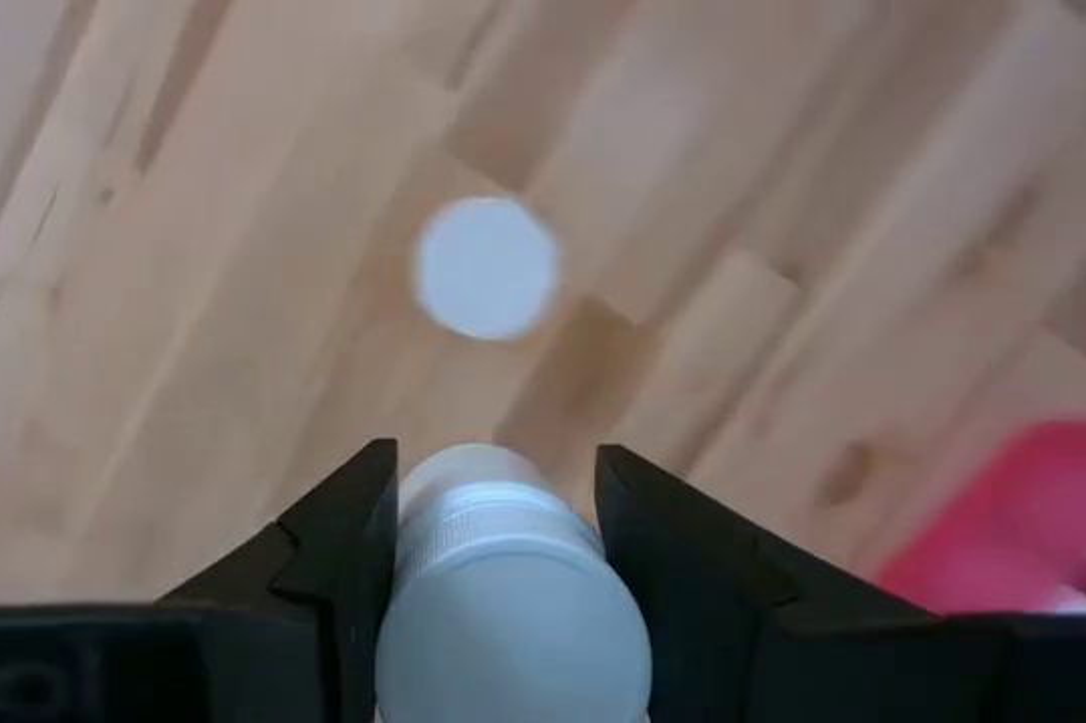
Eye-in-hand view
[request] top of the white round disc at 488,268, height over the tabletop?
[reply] Approximately 2.6 in.
